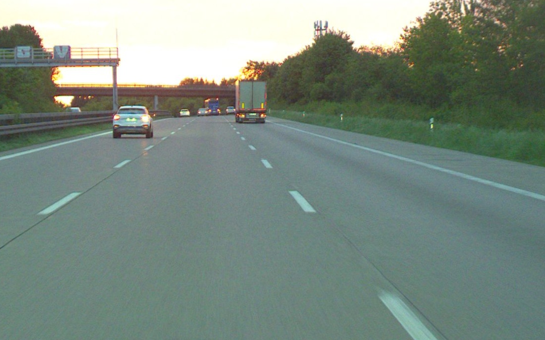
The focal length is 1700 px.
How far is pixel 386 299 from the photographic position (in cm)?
1345

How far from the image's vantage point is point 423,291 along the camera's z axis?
1408 centimetres

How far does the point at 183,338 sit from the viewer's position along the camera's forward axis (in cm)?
1103

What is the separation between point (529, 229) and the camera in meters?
21.0

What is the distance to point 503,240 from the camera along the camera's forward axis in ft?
63.2

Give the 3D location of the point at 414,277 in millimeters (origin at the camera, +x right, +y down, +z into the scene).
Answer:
(1266, 957, 15223)

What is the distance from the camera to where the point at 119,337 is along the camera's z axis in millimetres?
11175

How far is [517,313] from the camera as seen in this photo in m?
12.6

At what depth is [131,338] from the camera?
438 inches

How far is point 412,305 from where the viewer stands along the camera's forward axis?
1301 centimetres
